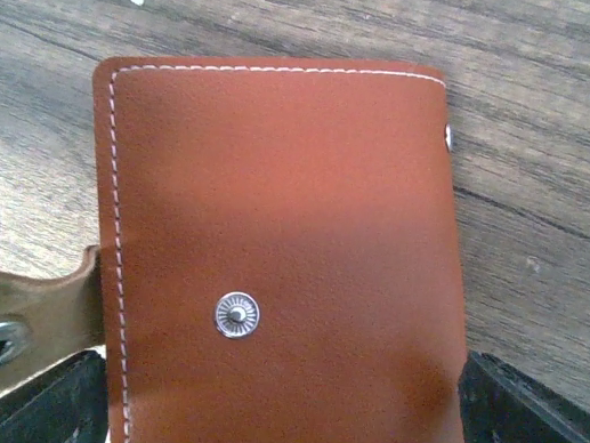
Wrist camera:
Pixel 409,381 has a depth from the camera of 9 centimetres.
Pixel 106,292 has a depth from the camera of 8 centimetres.
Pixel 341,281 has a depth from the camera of 9 centimetres.
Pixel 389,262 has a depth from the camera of 9 centimetres.
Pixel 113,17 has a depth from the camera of 13 centimetres.
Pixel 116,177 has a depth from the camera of 8 centimetres.
